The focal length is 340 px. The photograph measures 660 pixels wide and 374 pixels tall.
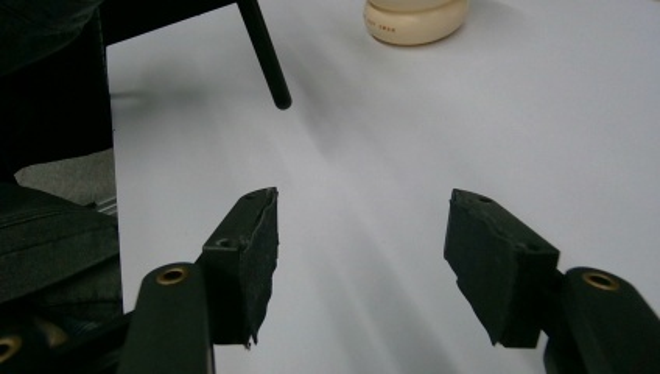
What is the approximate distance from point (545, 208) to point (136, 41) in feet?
1.683

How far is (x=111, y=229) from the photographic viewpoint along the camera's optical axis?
30.3 centimetres

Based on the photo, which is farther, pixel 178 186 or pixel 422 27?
pixel 422 27

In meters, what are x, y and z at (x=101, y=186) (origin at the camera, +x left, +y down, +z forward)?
(0.804, -0.002, 1.188)

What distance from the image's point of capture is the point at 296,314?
18.3 centimetres

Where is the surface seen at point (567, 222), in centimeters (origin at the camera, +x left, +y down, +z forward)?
(-13.3, 2.0, 18.7)

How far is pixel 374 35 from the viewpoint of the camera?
340mm

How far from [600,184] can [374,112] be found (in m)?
0.158

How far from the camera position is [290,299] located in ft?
0.619

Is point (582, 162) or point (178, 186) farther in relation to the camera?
point (178, 186)

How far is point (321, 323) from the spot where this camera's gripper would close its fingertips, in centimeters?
9.3

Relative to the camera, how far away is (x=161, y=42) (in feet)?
1.448

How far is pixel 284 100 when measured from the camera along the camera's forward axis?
0.734 feet

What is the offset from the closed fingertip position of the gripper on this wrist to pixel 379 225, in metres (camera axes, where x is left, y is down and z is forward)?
(-0.022, 0.017, 0.097)

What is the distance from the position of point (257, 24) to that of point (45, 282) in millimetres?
255

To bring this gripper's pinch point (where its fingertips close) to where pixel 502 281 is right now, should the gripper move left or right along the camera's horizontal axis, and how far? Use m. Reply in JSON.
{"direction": "right", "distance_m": 0.028}

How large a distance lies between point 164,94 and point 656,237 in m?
0.410

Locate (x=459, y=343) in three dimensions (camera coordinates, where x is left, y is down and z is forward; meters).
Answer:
(-0.062, 0.074, 0.159)

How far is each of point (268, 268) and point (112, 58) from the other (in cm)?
47.6

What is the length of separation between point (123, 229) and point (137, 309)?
8.69 inches

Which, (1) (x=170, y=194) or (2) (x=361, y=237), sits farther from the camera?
(1) (x=170, y=194)

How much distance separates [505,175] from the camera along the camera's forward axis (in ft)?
0.706

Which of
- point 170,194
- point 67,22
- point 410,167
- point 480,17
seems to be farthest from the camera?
point 480,17

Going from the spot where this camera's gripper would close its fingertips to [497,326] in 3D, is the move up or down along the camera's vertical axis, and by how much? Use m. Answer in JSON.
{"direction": "down", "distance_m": 0.024}

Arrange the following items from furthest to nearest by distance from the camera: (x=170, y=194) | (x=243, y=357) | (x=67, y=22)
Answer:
(x=67, y=22), (x=170, y=194), (x=243, y=357)

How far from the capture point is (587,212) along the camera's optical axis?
18.9 centimetres

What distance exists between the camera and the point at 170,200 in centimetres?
25.6
